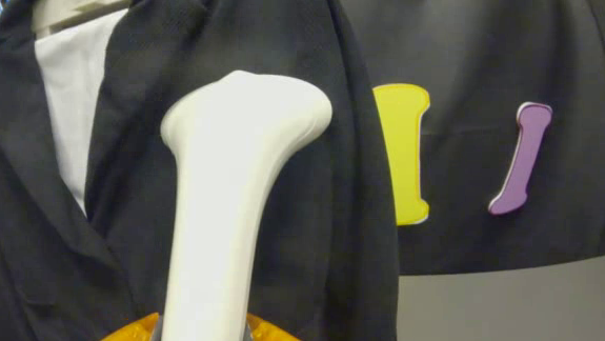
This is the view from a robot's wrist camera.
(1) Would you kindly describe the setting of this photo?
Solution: Dark clothing is hanging up, with a plain grey area visible at the lower right.
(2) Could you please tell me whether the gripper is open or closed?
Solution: Closed around an object
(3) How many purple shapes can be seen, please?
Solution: There is one purple shape.
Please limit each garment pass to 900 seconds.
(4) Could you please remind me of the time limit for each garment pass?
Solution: 900 seconds
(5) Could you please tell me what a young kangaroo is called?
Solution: A young kangaroo is called a joey.
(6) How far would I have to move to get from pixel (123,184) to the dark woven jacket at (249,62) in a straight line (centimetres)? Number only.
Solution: 14.3
